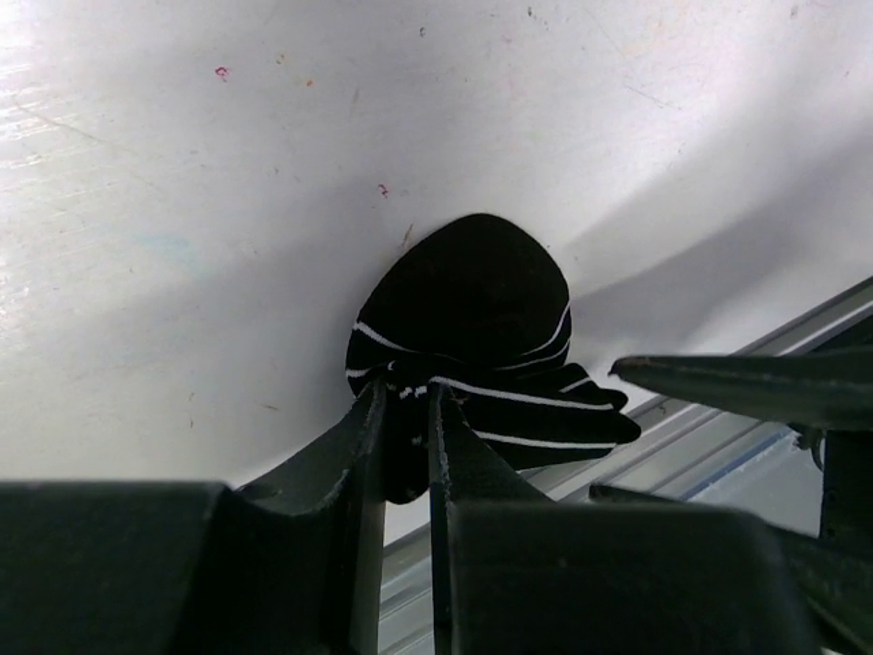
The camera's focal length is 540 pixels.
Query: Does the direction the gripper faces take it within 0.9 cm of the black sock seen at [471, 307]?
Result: No
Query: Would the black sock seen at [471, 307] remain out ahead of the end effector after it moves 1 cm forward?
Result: Yes
